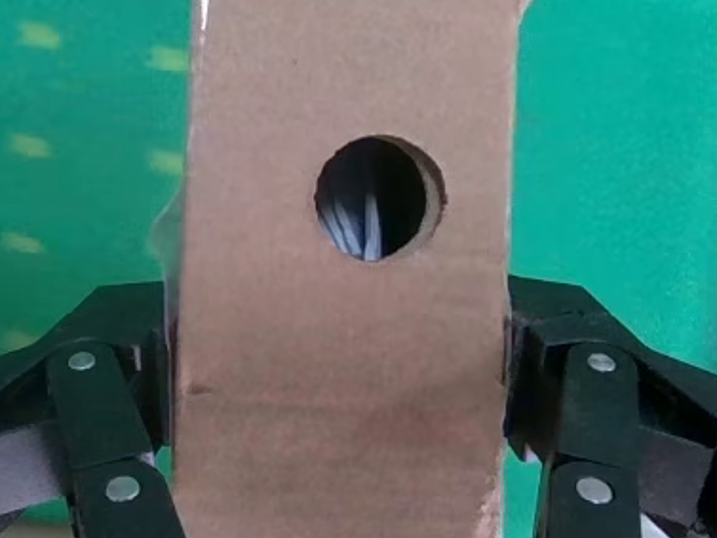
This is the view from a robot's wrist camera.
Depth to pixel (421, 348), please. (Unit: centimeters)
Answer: 12.8 cm
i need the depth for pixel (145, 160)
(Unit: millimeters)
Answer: 469 mm
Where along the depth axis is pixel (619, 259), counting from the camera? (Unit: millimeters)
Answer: 529 mm
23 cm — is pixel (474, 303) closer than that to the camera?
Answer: yes
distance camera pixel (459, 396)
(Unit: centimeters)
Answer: 13.0 cm
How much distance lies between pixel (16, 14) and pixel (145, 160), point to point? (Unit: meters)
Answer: 0.114 m
